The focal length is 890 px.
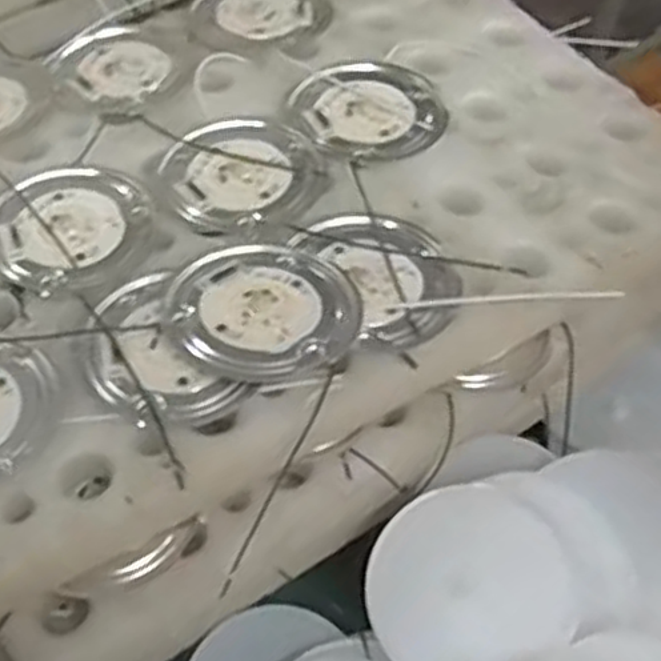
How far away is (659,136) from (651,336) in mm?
136

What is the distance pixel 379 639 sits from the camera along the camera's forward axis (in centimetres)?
48.3

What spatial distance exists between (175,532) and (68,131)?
289mm

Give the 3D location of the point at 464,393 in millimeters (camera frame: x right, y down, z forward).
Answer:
(77, 37, 523)

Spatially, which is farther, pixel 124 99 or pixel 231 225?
pixel 124 99

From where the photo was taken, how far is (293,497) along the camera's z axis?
1.540ft

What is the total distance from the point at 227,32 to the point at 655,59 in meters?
1.982

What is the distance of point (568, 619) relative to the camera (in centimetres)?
48.0

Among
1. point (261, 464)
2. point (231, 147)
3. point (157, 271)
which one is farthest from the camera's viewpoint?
point (231, 147)

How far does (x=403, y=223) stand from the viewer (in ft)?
1.740

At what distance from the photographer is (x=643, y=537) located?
0.503m

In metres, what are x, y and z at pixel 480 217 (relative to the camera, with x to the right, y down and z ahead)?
(0.090, -0.068, 0.557)

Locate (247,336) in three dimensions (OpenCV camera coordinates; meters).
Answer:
(-0.044, 0.003, 0.461)

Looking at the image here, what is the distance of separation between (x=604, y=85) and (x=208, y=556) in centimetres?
43.9

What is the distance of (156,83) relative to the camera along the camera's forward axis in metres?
0.617

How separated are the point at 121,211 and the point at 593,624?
352mm

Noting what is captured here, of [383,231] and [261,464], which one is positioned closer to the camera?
[261,464]

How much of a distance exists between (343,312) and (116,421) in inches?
5.35

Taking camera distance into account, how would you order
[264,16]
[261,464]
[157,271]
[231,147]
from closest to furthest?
[261,464] → [157,271] → [231,147] → [264,16]

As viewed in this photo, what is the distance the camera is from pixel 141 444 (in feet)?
1.422

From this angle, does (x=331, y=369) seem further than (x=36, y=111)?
No

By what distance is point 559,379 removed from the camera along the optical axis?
57.6 cm

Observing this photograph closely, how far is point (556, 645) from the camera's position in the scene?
18.55 inches
